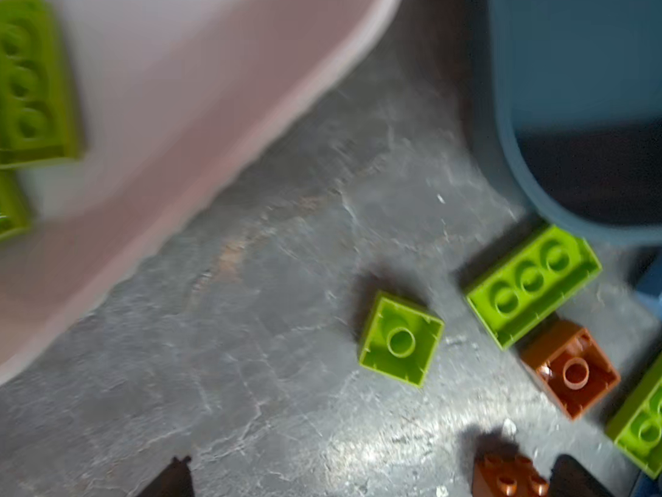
**If a divider is placed between the small lime green lego at (402, 329) and the orange-brown brick at (512, 486), on which side of it in the image does the orange-brown brick at (512, 486) end up, right or left? Answer in JSON.**
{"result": "right"}

**Excluding the object nearer the left edge of the view, which one remains, the small lime green lego at (402, 329) or the orange-brown brick at (512, 486)? Answer in JSON.**
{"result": "the orange-brown brick"}

